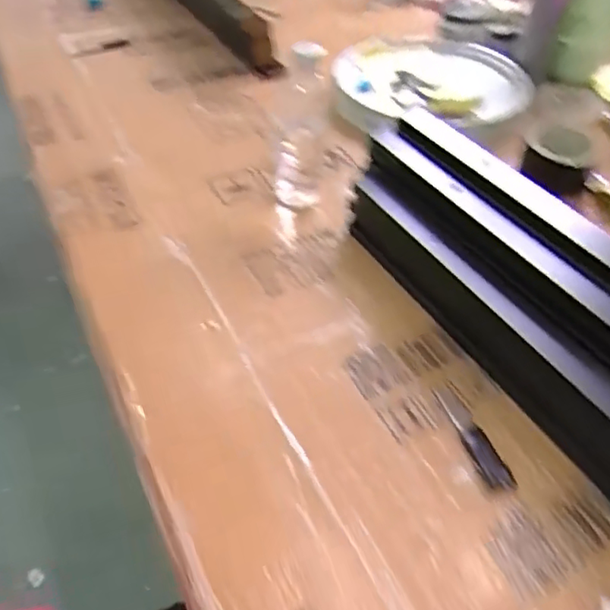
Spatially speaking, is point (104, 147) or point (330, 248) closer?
point (330, 248)

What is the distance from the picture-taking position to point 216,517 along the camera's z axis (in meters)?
0.441

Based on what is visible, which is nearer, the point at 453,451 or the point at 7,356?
the point at 453,451

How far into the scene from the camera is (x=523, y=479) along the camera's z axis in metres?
0.469

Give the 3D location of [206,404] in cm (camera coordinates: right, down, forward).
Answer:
(-8.9, 9.1, 52.5)

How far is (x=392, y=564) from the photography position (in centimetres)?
42.4

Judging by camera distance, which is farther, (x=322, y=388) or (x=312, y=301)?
(x=312, y=301)

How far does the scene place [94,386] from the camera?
1.499m

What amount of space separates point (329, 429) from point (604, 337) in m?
0.260

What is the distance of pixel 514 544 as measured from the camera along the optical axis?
1.412 ft

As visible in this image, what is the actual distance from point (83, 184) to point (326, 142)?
31.1 centimetres

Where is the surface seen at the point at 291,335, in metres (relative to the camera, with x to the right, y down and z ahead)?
(-0.013, 0.030, 0.568)

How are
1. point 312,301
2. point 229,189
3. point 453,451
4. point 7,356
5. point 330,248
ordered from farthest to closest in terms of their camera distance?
point 7,356, point 229,189, point 330,248, point 312,301, point 453,451

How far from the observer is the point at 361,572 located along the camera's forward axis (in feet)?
1.364

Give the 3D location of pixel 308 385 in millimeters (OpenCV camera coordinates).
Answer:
(3, 73, 527)

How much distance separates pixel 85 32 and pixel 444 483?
3.170 ft

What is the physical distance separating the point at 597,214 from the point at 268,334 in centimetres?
43.9

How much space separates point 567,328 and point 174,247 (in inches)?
16.84

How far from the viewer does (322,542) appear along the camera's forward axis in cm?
42.8

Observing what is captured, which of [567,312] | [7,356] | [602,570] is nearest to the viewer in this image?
[602,570]

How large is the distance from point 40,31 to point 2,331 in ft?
2.647

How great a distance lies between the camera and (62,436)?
1.486 meters

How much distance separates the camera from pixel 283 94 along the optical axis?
36.73 inches
